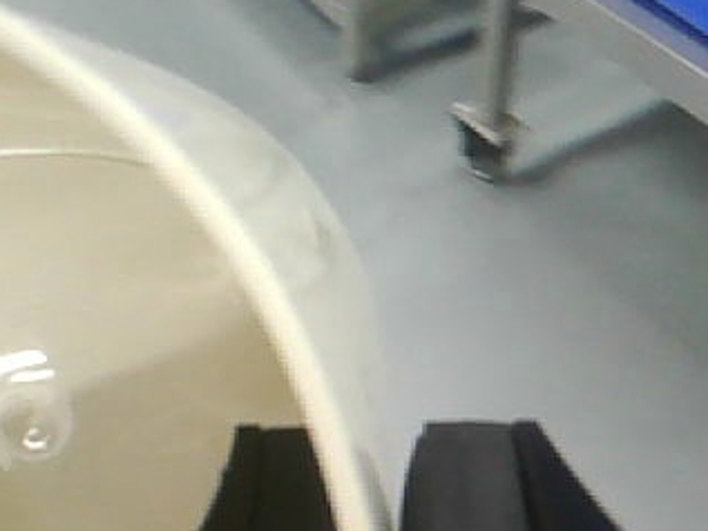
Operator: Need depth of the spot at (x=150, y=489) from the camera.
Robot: 7.5in
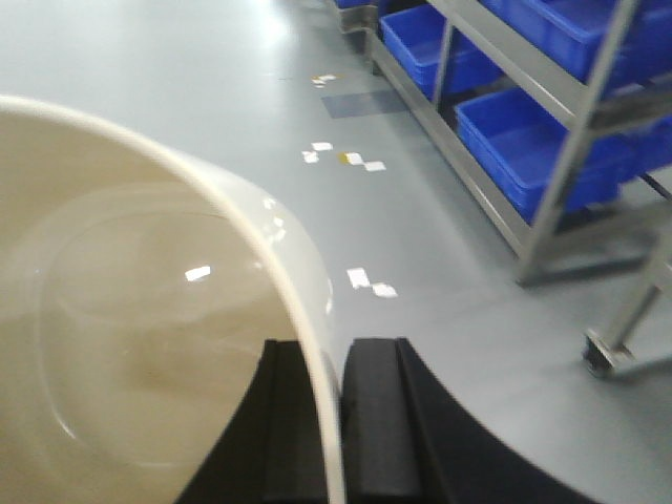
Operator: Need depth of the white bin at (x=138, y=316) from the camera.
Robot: 7.0in
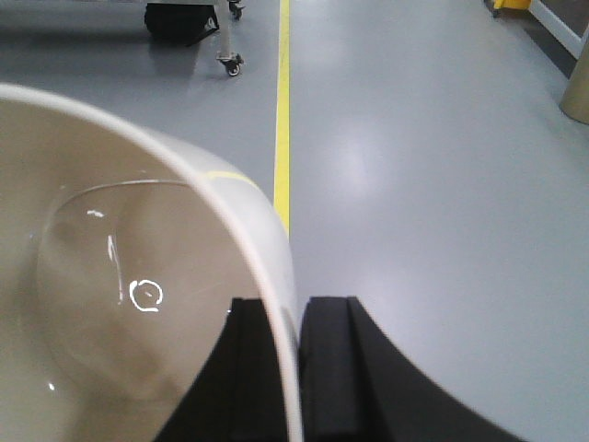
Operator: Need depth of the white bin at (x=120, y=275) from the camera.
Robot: 7.4in
